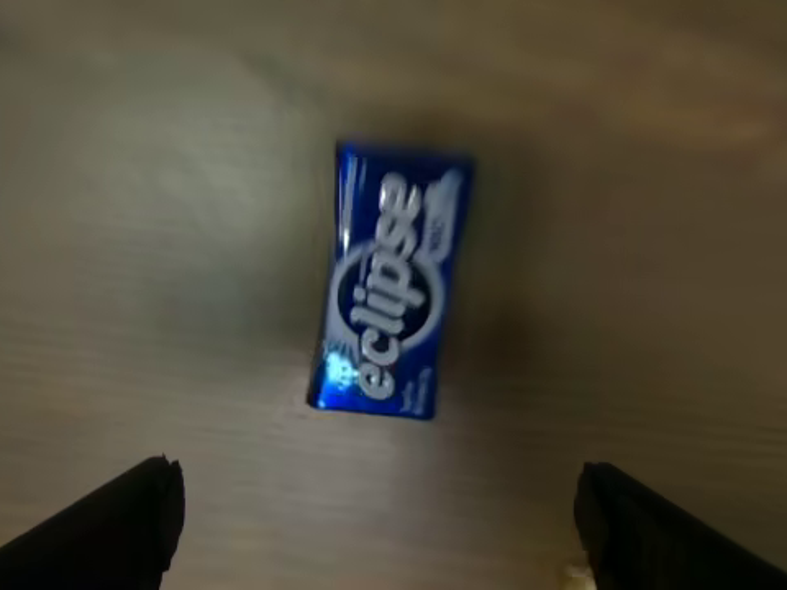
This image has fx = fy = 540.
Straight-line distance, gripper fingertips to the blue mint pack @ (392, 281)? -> about 59 millimetres
